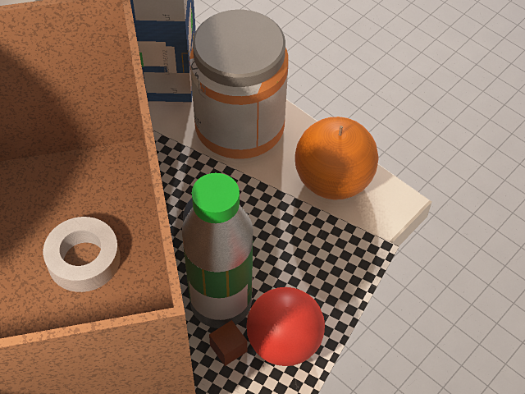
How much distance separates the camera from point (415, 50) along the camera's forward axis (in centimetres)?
203.2

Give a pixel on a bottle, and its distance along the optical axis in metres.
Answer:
(218,252), 0.560 metres

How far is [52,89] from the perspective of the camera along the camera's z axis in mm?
671

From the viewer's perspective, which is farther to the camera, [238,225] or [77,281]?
[77,281]

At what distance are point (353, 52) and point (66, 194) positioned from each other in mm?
1409

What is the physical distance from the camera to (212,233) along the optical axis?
0.551 meters

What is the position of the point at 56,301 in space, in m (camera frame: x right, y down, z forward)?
(-0.158, 0.080, 0.657)

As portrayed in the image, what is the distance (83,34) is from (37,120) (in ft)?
0.335

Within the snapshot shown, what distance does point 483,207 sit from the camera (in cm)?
178.9

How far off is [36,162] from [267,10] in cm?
144.8

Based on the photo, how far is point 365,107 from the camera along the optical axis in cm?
193.3

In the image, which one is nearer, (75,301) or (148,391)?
(148,391)

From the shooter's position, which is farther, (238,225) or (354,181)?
(354,181)

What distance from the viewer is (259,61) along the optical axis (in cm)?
65.9

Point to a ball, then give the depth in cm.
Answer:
(285, 326), 59.4 cm

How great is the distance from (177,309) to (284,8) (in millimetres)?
1716

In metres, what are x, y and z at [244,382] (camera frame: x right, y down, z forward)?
(-0.013, 0.135, 0.627)

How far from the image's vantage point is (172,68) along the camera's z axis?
73.8 cm

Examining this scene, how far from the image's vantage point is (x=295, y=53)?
202.0 centimetres
